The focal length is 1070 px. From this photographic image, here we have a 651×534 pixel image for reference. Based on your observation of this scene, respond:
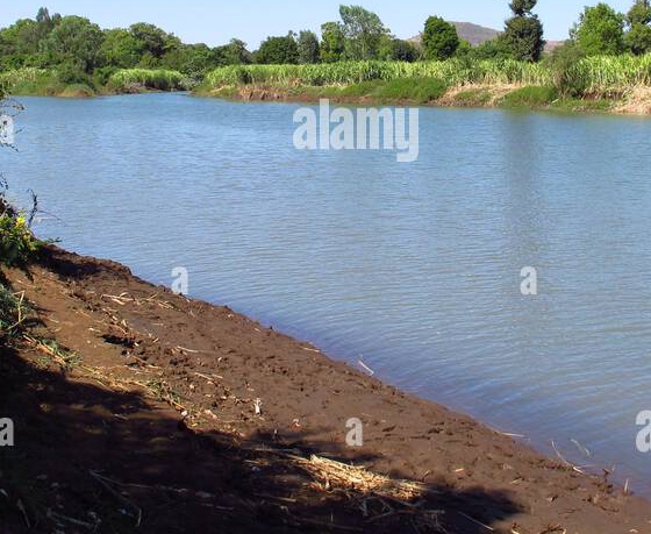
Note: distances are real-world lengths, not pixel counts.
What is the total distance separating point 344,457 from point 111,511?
2.21 meters

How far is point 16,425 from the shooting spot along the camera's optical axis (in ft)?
19.5

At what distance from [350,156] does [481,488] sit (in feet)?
82.3

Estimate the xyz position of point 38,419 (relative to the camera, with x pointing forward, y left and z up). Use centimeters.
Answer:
(621, 162, -85)

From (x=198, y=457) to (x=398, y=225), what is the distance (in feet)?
38.6

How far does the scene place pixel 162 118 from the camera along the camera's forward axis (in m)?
51.8

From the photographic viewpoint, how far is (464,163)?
92.9 feet

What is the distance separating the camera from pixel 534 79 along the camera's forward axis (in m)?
57.6

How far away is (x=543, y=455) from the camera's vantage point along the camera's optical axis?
25.5ft

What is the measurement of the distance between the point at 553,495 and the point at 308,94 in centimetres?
6586

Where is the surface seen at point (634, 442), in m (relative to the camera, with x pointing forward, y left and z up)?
(8.09, -2.31, -1.31)

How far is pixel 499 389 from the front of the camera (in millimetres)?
9436

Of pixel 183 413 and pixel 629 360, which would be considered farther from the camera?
pixel 629 360

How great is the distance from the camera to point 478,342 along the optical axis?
426 inches

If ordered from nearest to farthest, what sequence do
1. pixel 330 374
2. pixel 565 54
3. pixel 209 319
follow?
pixel 330 374, pixel 209 319, pixel 565 54

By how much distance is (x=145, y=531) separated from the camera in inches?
202

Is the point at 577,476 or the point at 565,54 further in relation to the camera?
the point at 565,54

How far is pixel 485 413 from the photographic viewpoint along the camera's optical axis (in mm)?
8825

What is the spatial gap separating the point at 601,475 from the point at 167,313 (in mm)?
4794

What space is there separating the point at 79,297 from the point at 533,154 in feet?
72.5

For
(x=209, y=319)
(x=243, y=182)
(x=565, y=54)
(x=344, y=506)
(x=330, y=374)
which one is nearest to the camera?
(x=344, y=506)

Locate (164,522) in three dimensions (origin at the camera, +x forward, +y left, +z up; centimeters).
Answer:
(529, 77, -122)
